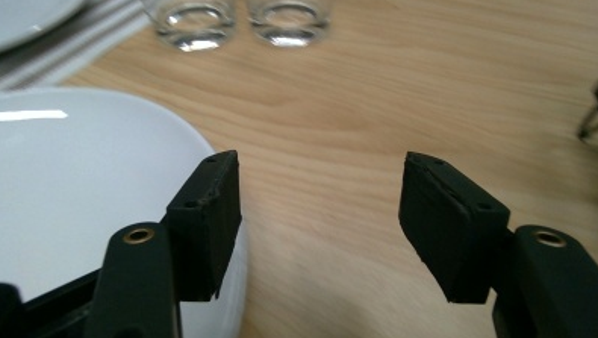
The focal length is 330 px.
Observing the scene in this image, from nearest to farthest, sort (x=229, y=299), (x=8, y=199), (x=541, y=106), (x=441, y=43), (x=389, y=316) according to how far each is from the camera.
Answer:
(x=229, y=299) < (x=389, y=316) < (x=8, y=199) < (x=541, y=106) < (x=441, y=43)

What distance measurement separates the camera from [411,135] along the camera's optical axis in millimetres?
190

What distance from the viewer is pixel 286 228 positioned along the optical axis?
0.150 meters

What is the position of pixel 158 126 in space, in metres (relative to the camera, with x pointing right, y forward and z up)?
(-0.069, 0.160, 0.021)

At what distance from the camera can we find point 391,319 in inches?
4.95

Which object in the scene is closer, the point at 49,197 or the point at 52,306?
the point at 52,306

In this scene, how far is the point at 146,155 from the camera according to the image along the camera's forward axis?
15.7cm

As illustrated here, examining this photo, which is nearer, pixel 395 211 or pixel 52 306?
pixel 52 306

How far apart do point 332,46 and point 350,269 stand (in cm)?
17.5

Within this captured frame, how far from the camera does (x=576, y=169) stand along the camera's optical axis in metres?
0.176

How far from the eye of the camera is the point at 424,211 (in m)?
0.088

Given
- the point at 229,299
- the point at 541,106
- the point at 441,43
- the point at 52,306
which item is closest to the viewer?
the point at 52,306

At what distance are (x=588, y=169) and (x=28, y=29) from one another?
0.355 meters

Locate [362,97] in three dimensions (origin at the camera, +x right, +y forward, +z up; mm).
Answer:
(41, 211, 45)

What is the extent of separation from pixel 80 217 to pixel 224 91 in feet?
0.359

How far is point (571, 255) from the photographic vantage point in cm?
6.2

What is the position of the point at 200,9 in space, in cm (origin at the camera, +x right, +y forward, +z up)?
(-6.7, 22.1, 10.8)

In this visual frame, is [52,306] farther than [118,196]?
No

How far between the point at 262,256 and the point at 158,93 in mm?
133

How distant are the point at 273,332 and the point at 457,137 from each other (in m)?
0.145

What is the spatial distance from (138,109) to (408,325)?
157 mm

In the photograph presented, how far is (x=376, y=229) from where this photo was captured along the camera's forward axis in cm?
15.0

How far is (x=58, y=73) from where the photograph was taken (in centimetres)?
22.0
